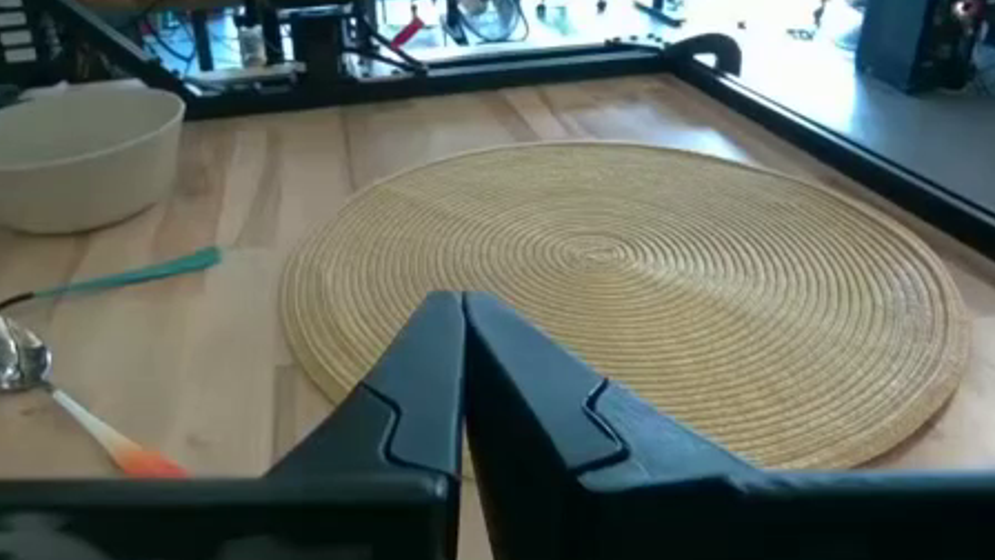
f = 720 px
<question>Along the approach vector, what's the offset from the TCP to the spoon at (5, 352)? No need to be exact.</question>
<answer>22 centimetres</answer>
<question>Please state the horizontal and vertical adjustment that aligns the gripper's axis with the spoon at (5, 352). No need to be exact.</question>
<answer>22 centimetres to the left; 14 centimetres down</answer>
